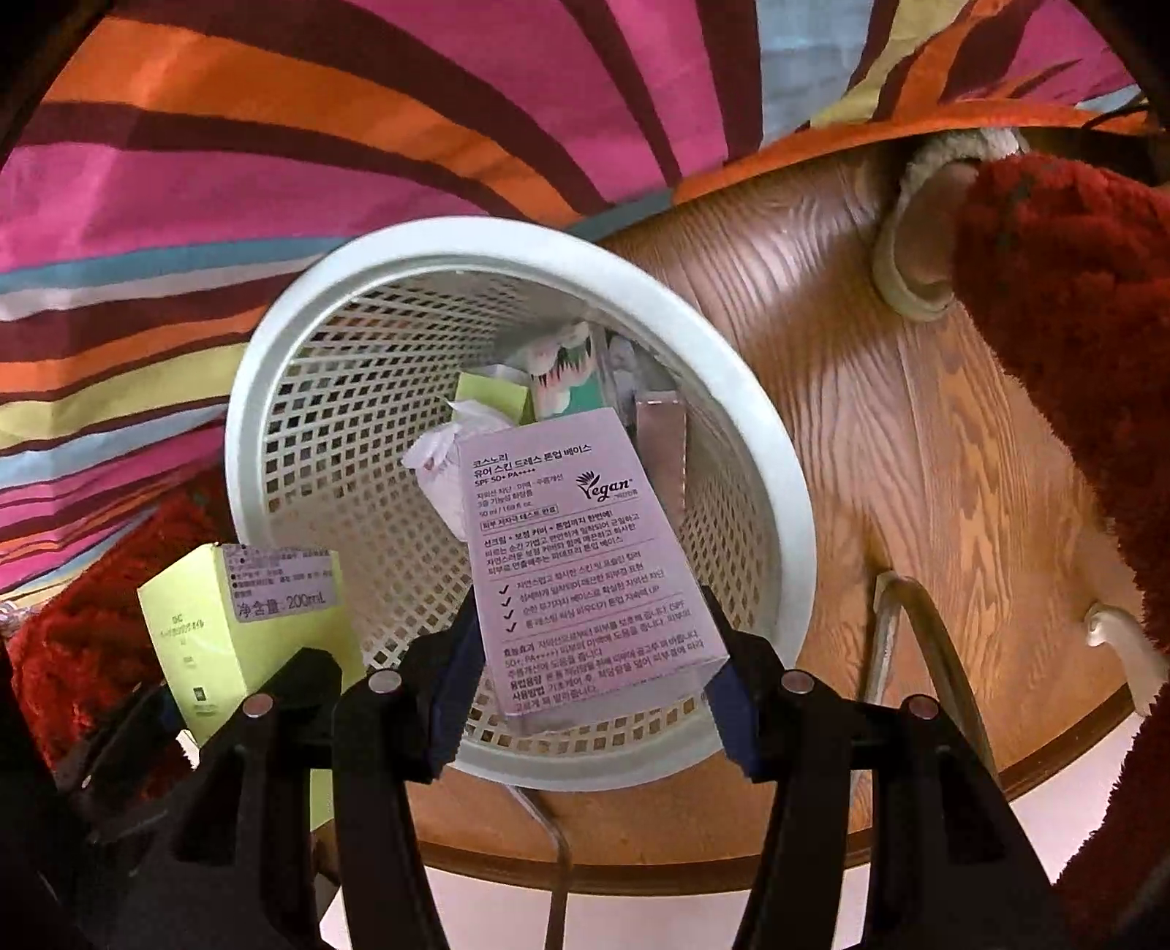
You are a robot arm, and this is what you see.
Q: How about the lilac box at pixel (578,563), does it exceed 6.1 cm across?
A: No
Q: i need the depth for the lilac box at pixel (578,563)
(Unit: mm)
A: Approximately 101 mm.
